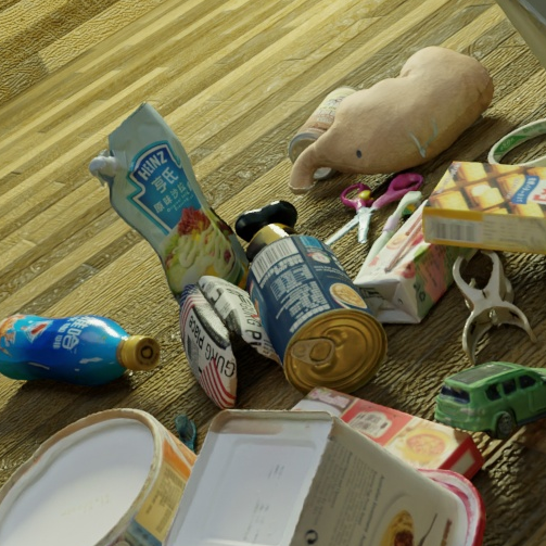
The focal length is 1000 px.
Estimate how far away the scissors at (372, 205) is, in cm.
93.0
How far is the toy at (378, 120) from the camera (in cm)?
99.4
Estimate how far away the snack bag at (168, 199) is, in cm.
89.2
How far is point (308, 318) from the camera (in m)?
0.690
